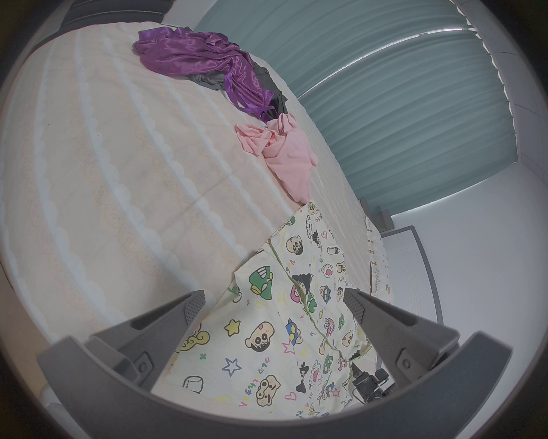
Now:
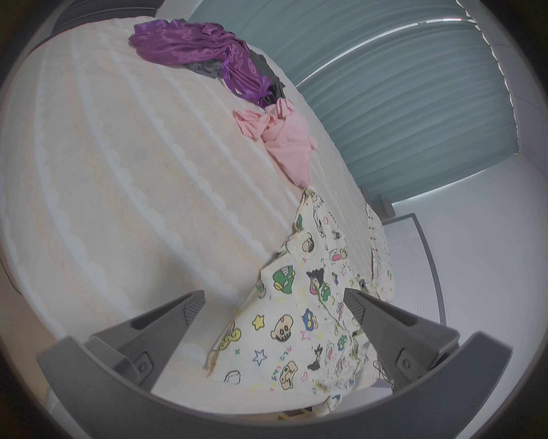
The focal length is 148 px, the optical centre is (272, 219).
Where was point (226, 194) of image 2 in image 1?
[224, 213]
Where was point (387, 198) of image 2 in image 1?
[386, 210]
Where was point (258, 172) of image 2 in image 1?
[257, 189]
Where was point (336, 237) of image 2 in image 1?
[335, 253]
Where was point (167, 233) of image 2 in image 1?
[164, 253]
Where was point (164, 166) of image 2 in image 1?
[163, 184]
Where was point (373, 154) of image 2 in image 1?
[372, 166]
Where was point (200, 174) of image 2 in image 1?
[199, 192]
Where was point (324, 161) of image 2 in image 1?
[324, 175]
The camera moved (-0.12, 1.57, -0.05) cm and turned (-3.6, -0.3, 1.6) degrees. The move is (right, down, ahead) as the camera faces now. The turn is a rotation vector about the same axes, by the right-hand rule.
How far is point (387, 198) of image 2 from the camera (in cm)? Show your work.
Same point in image 1: (386, 210)
Lens distortion: too large to triangulate
Depth ≈ 149.7 cm
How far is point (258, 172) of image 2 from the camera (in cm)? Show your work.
Same point in image 1: (257, 189)
Lens distortion: small
Without the rotation = (257, 189) rotated by (3.6, 0.3, -1.6) degrees = (257, 180)
Parallax in y = 180 - 172 = 8 px, too small to triangulate
Depth ≈ 26.3 cm
